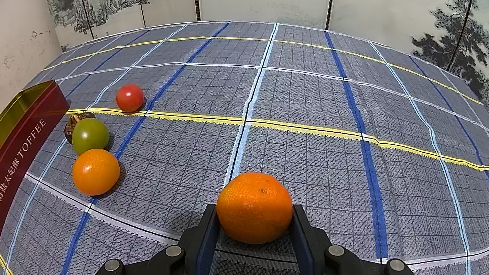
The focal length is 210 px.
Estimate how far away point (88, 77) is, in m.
0.269
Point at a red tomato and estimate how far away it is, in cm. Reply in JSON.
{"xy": [129, 98], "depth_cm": 17.9}
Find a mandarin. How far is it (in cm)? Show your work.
Position in the image: (255, 207)
Endpoints: (216, 208), (292, 208)
Span in pixels = 292 - 216 = 76 px
Real span: about 3.9 cm
Distance from the camera = focal length * real span / span in pixels = 210 * 3.9 / 76 = 10.8 cm
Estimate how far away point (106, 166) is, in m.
0.123
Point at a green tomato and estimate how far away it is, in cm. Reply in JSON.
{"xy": [90, 135], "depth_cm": 13.9}
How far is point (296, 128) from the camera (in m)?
0.176
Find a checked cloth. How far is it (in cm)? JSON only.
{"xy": [324, 116], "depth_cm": 18.8}
